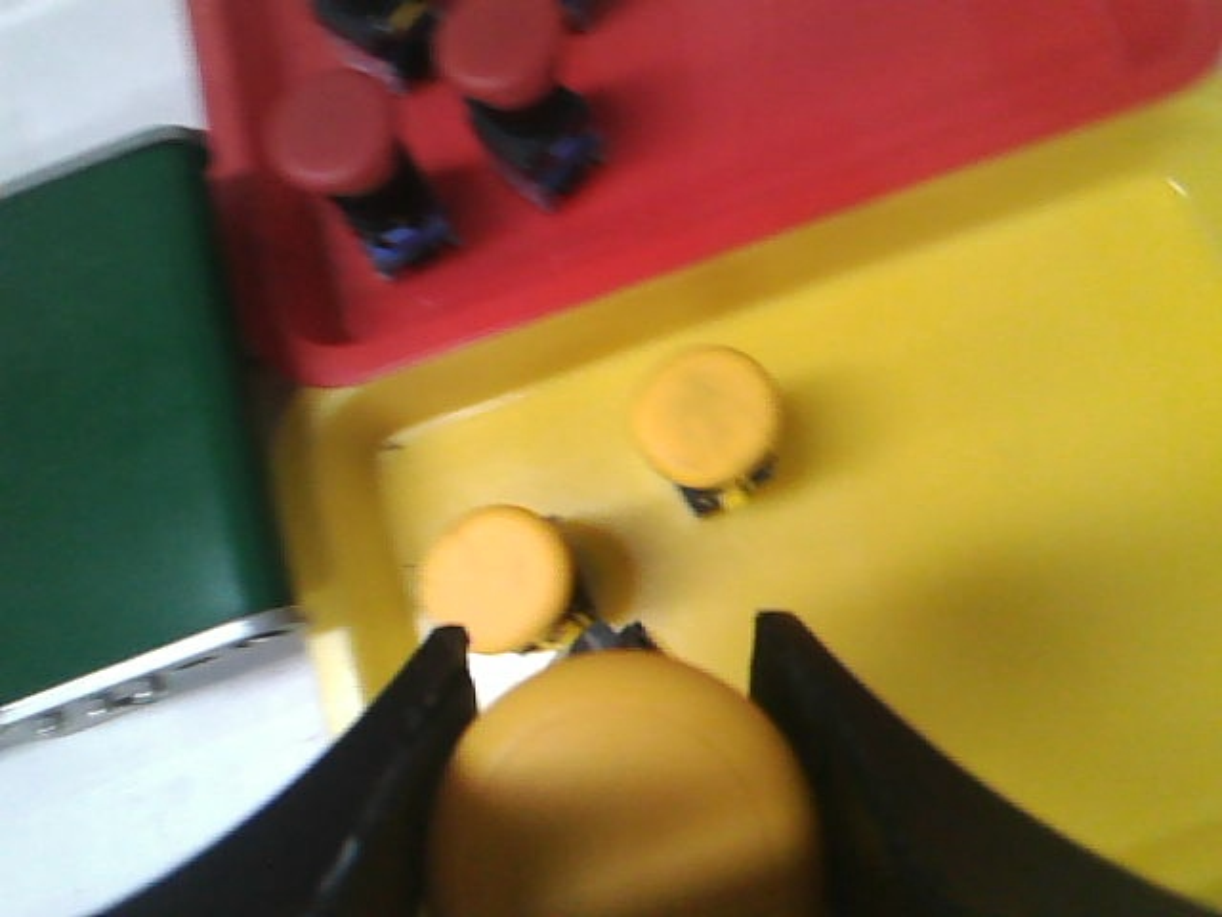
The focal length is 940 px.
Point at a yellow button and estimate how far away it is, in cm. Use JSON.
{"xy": [625, 784], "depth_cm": 8.6}
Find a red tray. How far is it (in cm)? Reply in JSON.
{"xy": [804, 136], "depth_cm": 33.5}
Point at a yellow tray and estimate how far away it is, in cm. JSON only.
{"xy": [991, 499], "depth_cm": 30.1}
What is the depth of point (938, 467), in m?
0.305
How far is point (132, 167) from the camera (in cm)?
28.6
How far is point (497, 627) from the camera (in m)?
0.237
